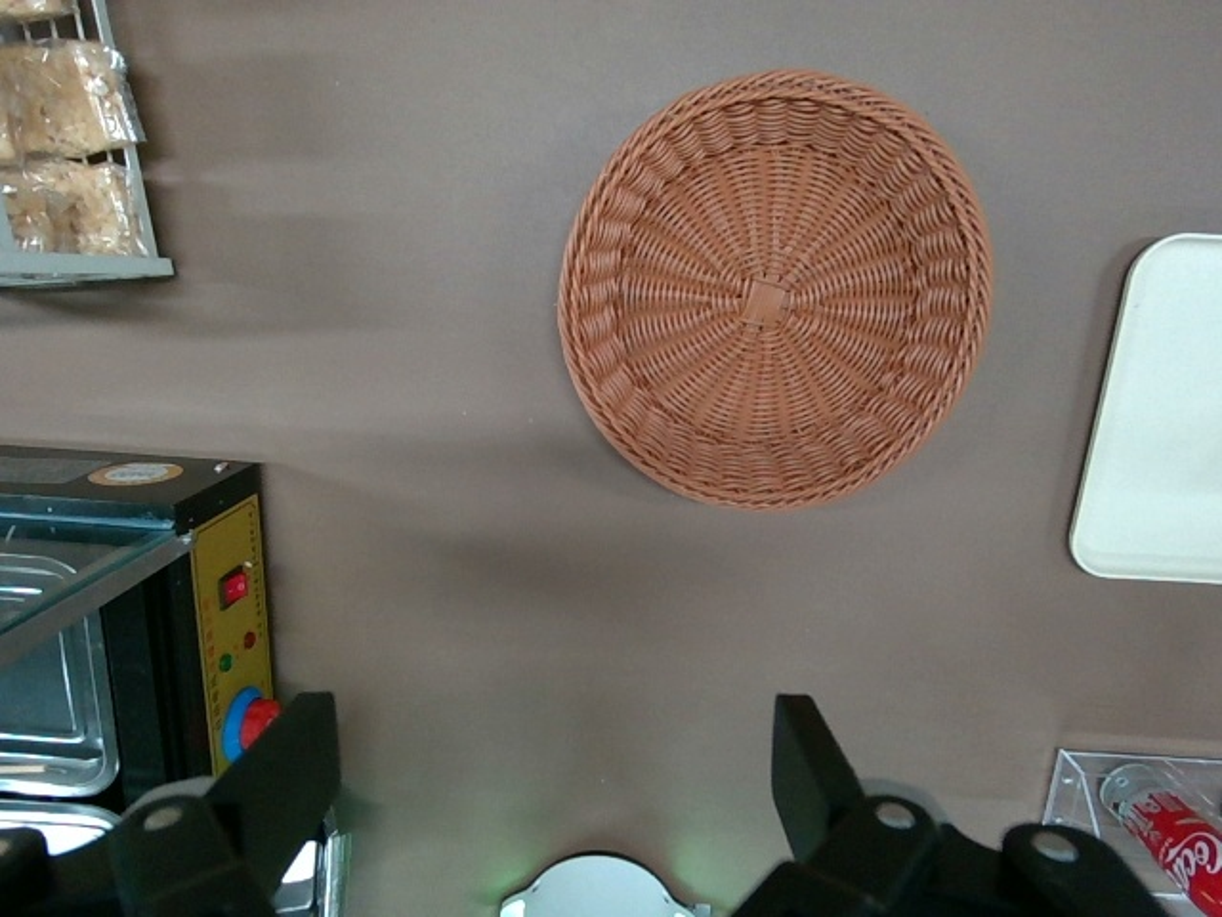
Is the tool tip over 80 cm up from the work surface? No
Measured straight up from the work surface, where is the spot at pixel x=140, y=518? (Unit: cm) ~12.1 cm
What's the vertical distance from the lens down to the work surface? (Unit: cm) ~57.4 cm
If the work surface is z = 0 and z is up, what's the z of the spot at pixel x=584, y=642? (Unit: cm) ~0.0 cm
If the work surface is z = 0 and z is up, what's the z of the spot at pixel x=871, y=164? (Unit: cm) ~3.0 cm
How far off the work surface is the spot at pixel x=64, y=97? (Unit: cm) ~4.1 cm
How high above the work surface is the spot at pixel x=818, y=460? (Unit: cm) ~3.4 cm
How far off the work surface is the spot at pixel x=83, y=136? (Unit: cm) ~4.0 cm
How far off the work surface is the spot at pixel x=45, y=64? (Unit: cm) ~4.0 cm
